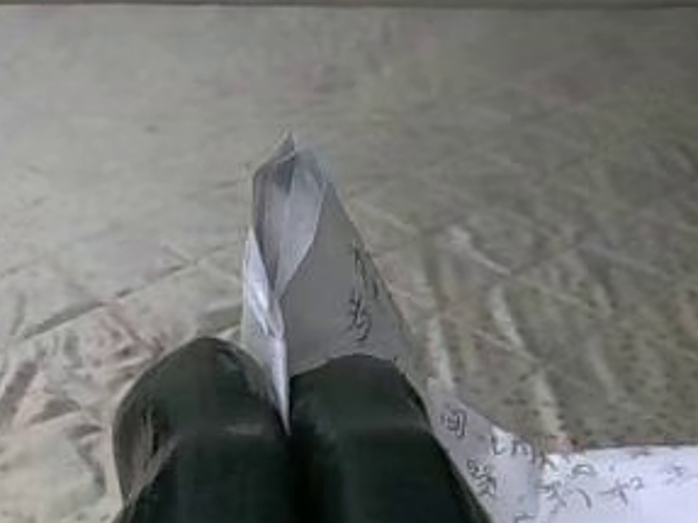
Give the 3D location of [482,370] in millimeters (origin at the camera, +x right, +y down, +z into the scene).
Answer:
(97, 82, 749)

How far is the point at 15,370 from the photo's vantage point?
0.71m

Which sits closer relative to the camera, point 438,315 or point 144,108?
point 438,315

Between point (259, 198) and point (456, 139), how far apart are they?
97.9cm

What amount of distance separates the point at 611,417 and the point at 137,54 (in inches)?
31.05

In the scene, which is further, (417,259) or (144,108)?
(144,108)

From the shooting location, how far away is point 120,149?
102.3 cm

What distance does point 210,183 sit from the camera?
3.182ft

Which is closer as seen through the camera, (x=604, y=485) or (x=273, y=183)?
(x=273, y=183)

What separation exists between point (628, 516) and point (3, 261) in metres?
0.77

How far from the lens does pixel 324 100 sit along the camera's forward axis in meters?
1.15

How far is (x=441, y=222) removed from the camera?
93.0 cm

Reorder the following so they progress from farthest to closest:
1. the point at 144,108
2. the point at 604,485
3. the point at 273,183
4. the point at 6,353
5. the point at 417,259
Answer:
1. the point at 144,108
2. the point at 417,259
3. the point at 6,353
4. the point at 604,485
5. the point at 273,183

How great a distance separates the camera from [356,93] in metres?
1.17

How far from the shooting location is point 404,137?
3.545 ft

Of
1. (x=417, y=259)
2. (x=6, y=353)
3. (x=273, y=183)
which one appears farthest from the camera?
(x=417, y=259)

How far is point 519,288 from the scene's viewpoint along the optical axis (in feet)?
2.78

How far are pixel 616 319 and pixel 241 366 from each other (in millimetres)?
759

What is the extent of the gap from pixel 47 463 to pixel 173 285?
22.4cm

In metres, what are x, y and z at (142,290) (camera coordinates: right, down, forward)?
(-0.172, 0.024, 0.809)

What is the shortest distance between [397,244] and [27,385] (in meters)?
0.35

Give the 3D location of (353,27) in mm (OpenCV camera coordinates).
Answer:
(2, -307, 1354)

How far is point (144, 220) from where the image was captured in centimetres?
90.5
